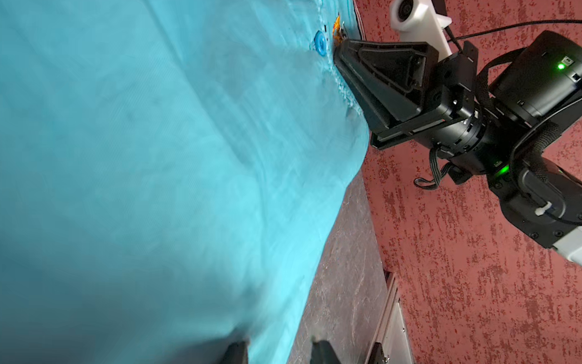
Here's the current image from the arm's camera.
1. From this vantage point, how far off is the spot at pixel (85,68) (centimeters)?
5.1 centimeters
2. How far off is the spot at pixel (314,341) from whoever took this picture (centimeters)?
36.9 centimeters
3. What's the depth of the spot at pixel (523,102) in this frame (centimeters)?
27.4 centimeters
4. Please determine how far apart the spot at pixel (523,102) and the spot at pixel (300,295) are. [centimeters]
28.2 centimeters
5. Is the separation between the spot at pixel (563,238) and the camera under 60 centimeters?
yes
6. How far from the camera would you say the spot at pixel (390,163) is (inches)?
26.1 inches
